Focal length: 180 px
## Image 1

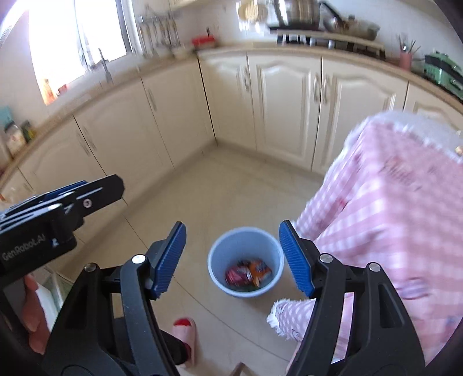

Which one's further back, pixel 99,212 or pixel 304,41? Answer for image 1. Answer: Pixel 99,212.
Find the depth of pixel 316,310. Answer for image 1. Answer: 1.7 in.
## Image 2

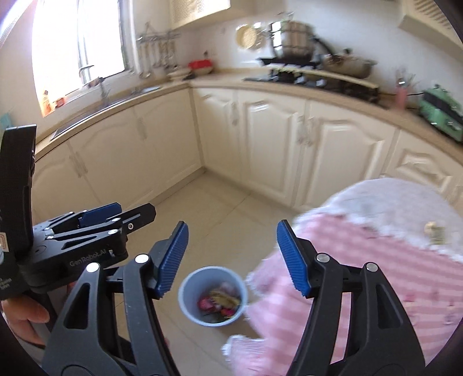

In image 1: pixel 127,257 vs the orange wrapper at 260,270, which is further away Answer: Pixel 127,257.
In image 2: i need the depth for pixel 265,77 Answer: 35.7 in.
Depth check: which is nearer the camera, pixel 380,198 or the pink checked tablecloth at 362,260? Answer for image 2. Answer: The pink checked tablecloth at 362,260.
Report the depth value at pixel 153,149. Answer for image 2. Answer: 42.1 in.
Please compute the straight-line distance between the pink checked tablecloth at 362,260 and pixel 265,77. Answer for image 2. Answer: 39.9 in.
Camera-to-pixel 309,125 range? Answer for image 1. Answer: 32.9 in.
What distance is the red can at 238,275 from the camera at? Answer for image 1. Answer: 25.6 in.
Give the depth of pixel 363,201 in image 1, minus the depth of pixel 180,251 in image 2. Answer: 2.1 in.
